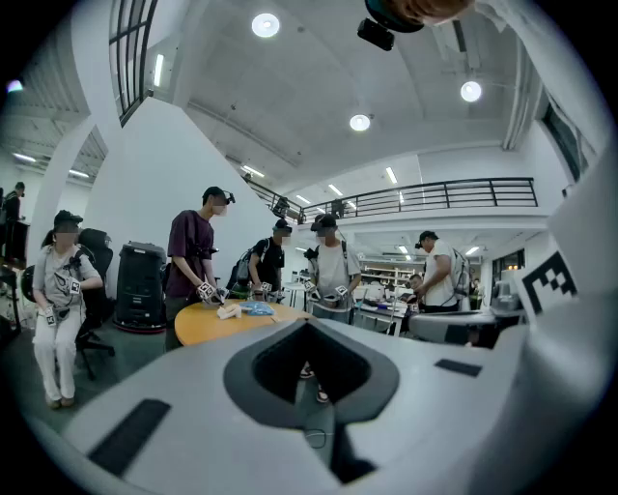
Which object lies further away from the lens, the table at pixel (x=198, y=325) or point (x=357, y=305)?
Point (x=357, y=305).
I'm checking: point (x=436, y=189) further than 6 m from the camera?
No.
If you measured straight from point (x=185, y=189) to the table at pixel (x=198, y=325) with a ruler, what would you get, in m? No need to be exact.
2.3 m.
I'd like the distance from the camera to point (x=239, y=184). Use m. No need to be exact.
2.6 m.
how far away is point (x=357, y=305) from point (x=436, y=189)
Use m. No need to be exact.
3.9 m.
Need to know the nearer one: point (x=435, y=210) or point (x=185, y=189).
Point (x=185, y=189).
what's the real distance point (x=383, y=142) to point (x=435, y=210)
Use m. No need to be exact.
2.7 m.
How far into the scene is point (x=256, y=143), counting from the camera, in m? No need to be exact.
4.7 m.
